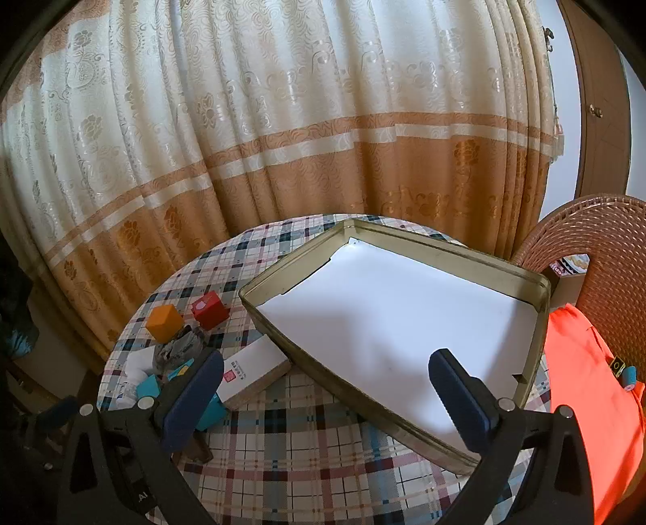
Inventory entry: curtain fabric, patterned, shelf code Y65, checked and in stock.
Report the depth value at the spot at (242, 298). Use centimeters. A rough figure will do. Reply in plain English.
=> Somewhere near 27 centimeters.
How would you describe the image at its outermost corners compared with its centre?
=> The outermost corners are darker than the centre.
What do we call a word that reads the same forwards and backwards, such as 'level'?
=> A word that reads the same in both directions is called a palindrome.
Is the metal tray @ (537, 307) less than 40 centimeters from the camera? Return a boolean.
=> true
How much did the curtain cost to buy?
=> The photo can't tell us that.
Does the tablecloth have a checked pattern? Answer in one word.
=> Yes
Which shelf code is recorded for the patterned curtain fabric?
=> Shelf code Y65
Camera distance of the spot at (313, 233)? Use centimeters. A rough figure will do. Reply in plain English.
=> 44 centimeters.
